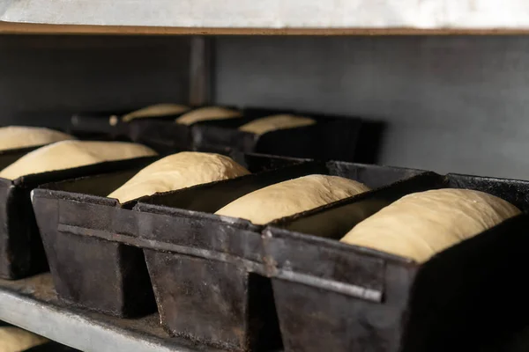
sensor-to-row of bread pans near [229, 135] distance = 117.3 cm
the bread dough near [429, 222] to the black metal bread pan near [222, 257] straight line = 16.2 cm
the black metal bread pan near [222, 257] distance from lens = 73.1 cm
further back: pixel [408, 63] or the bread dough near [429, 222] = pixel [408, 63]
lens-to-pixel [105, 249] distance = 81.2 cm
